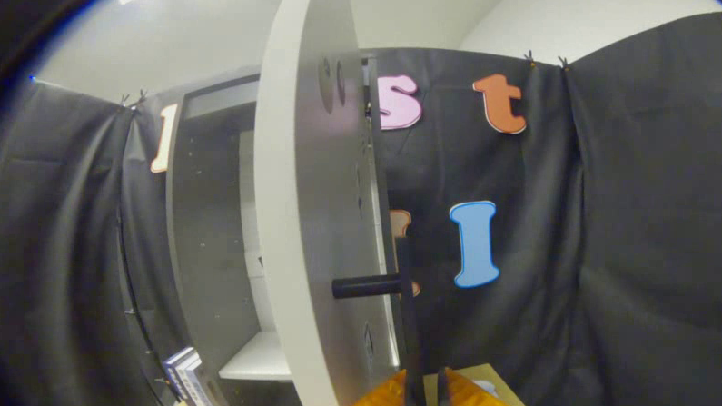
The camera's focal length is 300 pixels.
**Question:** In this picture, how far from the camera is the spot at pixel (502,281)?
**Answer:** 93.3 cm

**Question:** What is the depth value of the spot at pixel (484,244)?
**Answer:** 94.5 cm

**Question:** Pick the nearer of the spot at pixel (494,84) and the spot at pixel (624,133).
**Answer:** the spot at pixel (624,133)

